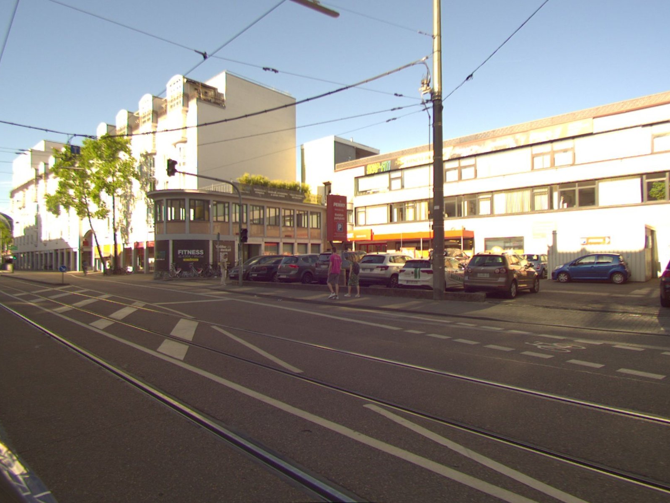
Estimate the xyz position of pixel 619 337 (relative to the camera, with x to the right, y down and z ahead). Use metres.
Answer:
(5.77, 1.69, 8.42)

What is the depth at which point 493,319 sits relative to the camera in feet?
36.3

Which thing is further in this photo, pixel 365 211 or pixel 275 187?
pixel 365 211

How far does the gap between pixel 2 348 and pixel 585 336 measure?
11.2 metres

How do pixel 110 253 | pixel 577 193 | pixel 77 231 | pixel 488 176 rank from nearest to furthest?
pixel 577 193 < pixel 488 176 < pixel 110 253 < pixel 77 231

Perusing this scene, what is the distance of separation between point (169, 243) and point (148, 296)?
1167 cm

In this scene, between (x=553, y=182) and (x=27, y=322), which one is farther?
(x=553, y=182)

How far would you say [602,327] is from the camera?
9.67 metres

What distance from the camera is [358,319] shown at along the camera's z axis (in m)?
11.7

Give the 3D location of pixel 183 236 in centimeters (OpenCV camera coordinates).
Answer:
(-1156, -111, 3191)

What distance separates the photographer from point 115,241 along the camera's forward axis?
43296mm

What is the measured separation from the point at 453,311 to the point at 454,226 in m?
23.3

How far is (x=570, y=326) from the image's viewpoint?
395 inches

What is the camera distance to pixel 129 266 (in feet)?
186

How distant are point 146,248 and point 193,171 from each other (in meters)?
12.5

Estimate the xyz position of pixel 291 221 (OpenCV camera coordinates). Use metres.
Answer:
(-4.11, -2.73, 39.10)

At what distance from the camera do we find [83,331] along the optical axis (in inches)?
374

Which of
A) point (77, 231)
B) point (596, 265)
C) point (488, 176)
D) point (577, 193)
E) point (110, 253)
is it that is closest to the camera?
point (596, 265)

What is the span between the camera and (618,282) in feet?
64.6

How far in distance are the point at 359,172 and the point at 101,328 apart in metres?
34.2

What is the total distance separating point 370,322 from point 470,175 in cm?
2655

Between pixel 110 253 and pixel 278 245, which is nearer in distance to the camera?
pixel 278 245

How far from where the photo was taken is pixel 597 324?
10.1m
